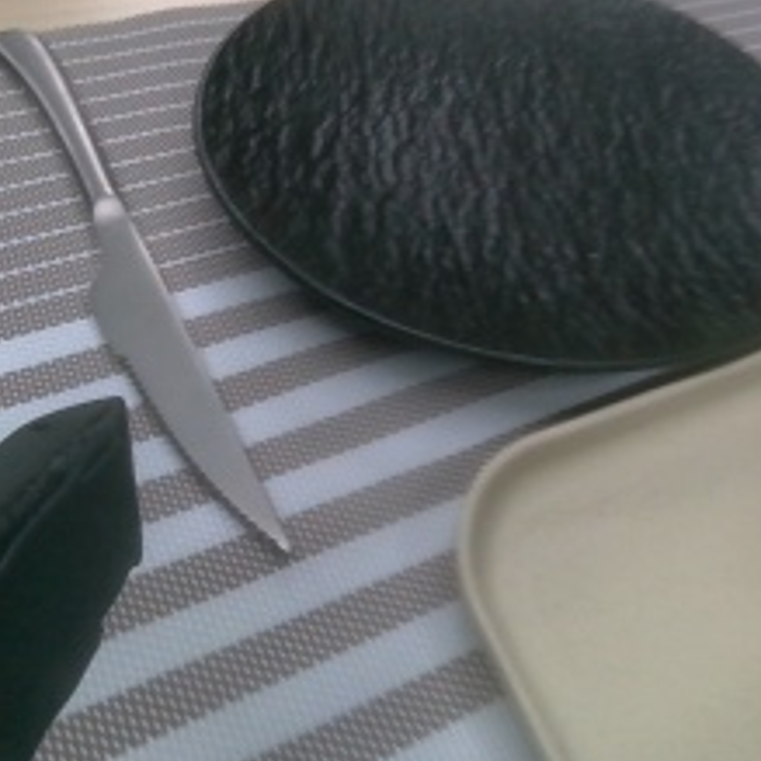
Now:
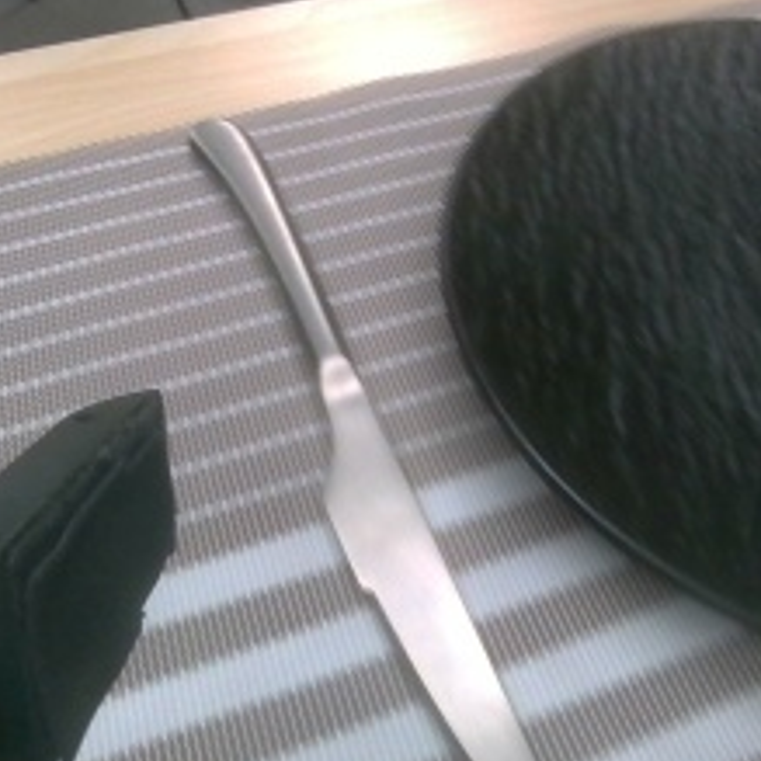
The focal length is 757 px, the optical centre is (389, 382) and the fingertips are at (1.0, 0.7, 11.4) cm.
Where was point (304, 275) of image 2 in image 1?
[88, 146]
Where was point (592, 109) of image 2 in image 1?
[340, 17]
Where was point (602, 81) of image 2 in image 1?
out of view
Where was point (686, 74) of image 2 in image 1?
out of view
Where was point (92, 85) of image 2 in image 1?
out of view
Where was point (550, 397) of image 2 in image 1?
[279, 206]
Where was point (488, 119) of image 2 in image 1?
[247, 18]
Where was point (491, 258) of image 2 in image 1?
[241, 117]
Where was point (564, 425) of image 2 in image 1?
[287, 223]
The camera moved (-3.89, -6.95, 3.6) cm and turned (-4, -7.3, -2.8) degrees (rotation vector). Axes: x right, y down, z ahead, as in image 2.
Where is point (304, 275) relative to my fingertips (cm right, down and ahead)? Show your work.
In image 1: (88, 146)
Lens distortion: small
Corrected for the turn = (88, 146) rotated by (4, 7.3, 2.8) degrees = (202, 86)
Shift in y = 86 − 275 = -189 px
Pixels from centre = 86 − 382 = -296 px
Depth = (focal length × move down − pixels from centre × move ahead) / shift = (757 × (-6.95) − (-296) × 3.6) / (-189) = (-5261.15 − (-1065.6)) / (-189) = -4195.55 / (-189) = 22.2 cm
Right of the camera = (x − centre x) × depth / focal length = (304 − 389) × 22.2 / 757 = -2.5 cm
Down from the camera = (y − centre y) × depth / focal length = (275 − 382) × 22.2 / 757 = -3.1 cm
From the fingertips = (right, down, depth) − fingertips = (-2.5, -3.1, 22.2) − (1.0, 0.7, 11.4) = (-3.5, -3.8, 10.8) cm
Between the fingers? no
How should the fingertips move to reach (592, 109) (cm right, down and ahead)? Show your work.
In image 1: (340, 17)
Lens distortion: small
Corrected for the turn = (340, 17) rotated by (4, 7.3, 2.8) degrees = (456, -51)
Shift in y = -51 − 109 = -160 px
Pixels from centre = -51 − 382 = -433 px
Depth = (focal length × move down − pixels from centre × move ahead) / shift = (757 × (-6.95) − (-433) × 3.6) / (-160) = (-5261.15 − (-1558.8)) / (-160) = -3702.35 / (-160) = 23.1 cm
Right of the camera = (x − centre x) × depth / focal length = (592 − 389) × 23.1 / 757 = 6.2 cm
Down from the camera = (y − centre y) × depth / focal length = (109 − 382) × 23.1 / 757 = -8.3 cm
From the fingertips = (right, down, depth) − fingertips = (6.2, -8.3, 23.1) − (1.0, 0.7, 11.4) = (5.2, -9.0, 11.7) cm
Between the fingers? no
